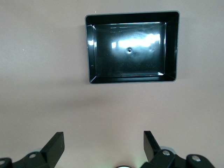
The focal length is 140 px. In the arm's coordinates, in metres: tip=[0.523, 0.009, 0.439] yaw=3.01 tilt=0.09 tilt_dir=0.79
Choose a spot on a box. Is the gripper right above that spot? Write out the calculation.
Box: pixel (90, 49)
Spot straight below the gripper: (114, 80)
Offset right in the image ~ -0.098 m
Offset up in the image ~ 0.126 m
Image right, in the arm's axes = (cos(yaw), sin(yaw)) = (cos(3.01), sin(3.01)) = (-0.991, 0.131)
Image up, in the arm's axes = (-sin(yaw), cos(yaw)) = (-0.131, -0.991)
Move = offset right * image right + offset up * image up = -0.098 * (-0.991, 0.131) + 0.126 * (-0.131, -0.991) = (0.081, -0.138) m
Target = tip + move = (0.523, 0.009) + (0.081, -0.138) = (0.604, -0.129) m
Length of the move = sqrt(0.081**2 + (-0.138)**2) = 0.160 m
Lined up (within 0.02 m)? 0.160 >= 0.02, so no
